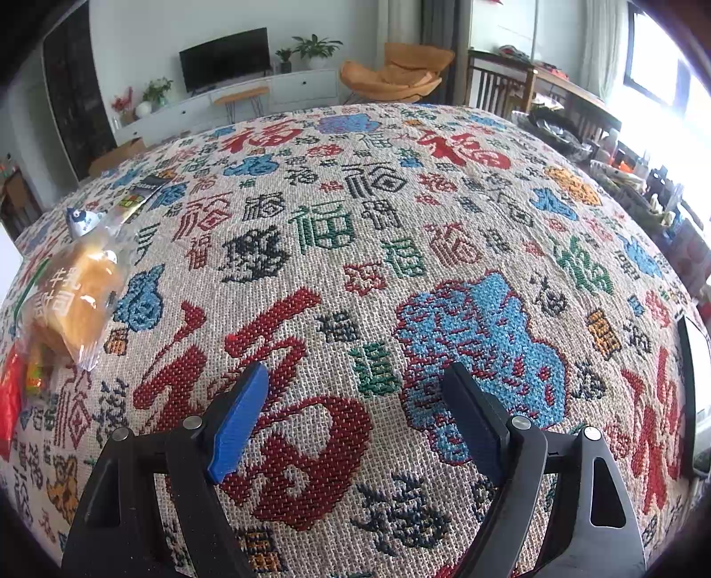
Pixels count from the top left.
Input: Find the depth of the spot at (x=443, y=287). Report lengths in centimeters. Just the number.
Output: 15.0
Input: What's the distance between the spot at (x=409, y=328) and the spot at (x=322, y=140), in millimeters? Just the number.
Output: 267
